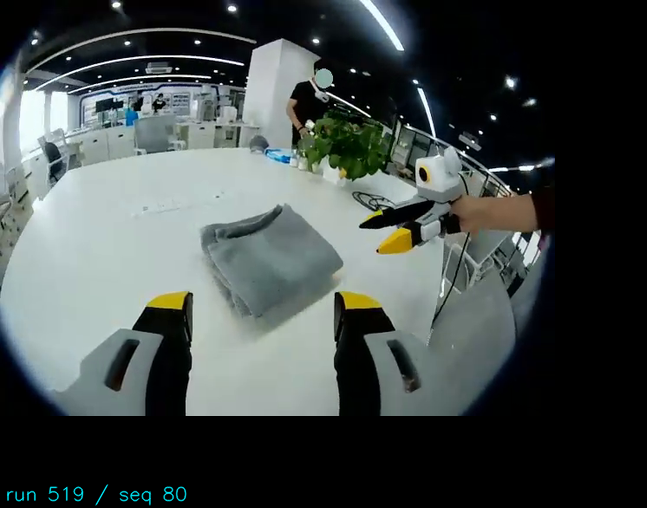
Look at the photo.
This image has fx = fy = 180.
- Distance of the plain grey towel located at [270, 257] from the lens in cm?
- 25.9 cm
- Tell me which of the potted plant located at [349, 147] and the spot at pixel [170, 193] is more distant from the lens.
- The potted plant located at [349, 147]
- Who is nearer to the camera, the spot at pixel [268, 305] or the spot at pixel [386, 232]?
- The spot at pixel [268, 305]
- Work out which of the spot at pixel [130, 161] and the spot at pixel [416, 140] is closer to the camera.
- The spot at pixel [130, 161]
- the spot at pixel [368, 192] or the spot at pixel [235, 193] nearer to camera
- The spot at pixel [235, 193]
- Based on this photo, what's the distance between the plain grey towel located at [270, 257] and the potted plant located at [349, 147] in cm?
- 59.0 cm
